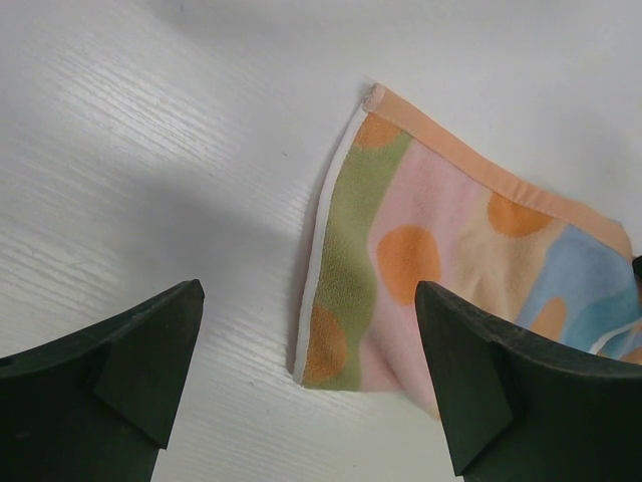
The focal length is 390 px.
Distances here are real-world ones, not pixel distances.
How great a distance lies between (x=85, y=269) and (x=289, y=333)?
0.342ft

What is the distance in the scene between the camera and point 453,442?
11.2 cm

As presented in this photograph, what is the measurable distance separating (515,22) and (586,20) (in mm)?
61

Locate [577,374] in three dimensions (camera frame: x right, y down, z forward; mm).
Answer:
(40, 20, 61)

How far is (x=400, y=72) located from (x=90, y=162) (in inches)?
6.41

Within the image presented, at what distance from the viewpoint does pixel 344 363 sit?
21.9 centimetres

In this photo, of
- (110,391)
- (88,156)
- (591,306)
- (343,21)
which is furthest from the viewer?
(591,306)

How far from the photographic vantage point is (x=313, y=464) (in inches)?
9.18

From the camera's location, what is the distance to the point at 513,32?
0.237 metres

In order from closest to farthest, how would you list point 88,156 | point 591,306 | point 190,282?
point 190,282, point 88,156, point 591,306

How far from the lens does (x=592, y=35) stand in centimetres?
26.0

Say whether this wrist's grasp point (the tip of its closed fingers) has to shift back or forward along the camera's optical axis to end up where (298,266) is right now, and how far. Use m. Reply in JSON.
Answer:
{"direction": "forward", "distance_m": 0.063}

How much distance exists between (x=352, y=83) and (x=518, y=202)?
0.129 m

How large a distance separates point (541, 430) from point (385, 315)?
15.5cm

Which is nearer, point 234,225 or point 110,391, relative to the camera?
point 110,391

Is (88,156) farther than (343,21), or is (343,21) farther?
(343,21)

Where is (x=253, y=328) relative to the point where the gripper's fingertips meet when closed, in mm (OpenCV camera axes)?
(-31, 27, 58)

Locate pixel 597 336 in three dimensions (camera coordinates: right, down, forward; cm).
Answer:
(19.2, 6.3, 27.2)

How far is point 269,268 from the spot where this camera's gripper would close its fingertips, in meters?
0.061

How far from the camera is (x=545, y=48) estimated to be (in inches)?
9.76

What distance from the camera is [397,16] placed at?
0.689 ft

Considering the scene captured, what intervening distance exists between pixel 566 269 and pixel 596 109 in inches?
4.70

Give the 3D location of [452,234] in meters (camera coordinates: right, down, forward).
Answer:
(0.080, -0.008, 0.244)

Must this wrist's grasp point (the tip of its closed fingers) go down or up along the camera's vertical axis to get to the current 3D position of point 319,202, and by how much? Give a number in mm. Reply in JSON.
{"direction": "up", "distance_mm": 40}

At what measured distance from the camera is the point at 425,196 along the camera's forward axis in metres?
0.233

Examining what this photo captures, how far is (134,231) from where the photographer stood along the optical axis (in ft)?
0.593

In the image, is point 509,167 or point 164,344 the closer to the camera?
point 164,344
